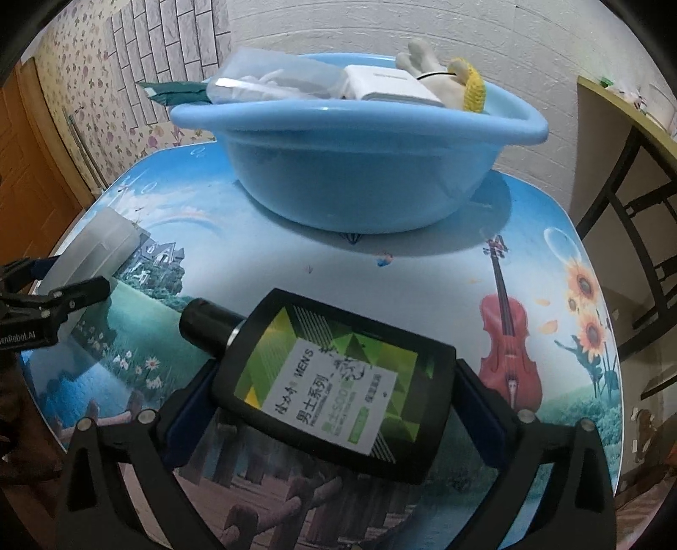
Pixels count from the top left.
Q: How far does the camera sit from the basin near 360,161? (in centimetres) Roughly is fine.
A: 10 centimetres
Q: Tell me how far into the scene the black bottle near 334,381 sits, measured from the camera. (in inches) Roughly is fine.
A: 3 inches
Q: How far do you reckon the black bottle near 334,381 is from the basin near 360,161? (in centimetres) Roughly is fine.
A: 9 centimetres
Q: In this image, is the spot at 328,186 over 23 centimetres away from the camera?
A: No
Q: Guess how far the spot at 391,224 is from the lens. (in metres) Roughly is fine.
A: 0.14 metres
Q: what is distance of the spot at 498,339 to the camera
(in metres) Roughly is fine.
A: 0.12 metres
